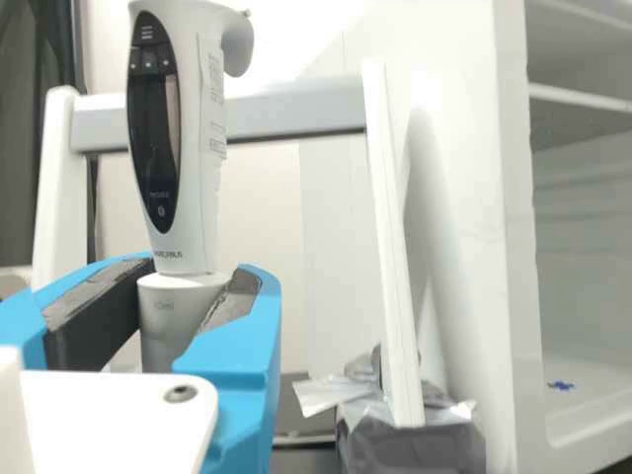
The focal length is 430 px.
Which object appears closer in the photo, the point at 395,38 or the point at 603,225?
the point at 395,38

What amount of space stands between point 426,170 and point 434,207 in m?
0.035

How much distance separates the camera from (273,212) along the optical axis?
46.18 inches

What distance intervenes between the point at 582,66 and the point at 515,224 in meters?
0.312

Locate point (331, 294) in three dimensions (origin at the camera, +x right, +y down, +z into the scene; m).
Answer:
(0.014, 0.073, 0.542)

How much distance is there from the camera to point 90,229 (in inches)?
44.58

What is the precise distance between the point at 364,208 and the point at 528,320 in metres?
0.195

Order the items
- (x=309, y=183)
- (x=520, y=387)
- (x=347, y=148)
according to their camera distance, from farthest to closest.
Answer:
(x=309, y=183) → (x=347, y=148) → (x=520, y=387)

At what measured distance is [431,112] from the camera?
0.368 m

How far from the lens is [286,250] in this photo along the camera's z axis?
45.83 inches

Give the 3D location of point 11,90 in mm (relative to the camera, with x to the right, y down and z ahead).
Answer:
(-785, -374, 1107)

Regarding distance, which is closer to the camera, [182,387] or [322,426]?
[182,387]

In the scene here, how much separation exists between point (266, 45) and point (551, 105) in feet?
3.085

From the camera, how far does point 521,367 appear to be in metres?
0.312

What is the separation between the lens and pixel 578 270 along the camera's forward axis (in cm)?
55.7

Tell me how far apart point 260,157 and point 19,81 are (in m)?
0.640

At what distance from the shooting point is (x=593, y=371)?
1.581ft

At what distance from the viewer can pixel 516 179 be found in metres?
0.311

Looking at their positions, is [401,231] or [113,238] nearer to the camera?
[401,231]

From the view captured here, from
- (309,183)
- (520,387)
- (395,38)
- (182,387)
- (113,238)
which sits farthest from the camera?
(113,238)

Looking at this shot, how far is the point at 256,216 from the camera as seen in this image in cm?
117.8

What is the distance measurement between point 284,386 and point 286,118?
0.495 m

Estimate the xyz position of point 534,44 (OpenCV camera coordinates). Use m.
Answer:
(0.213, -0.191, 0.433)
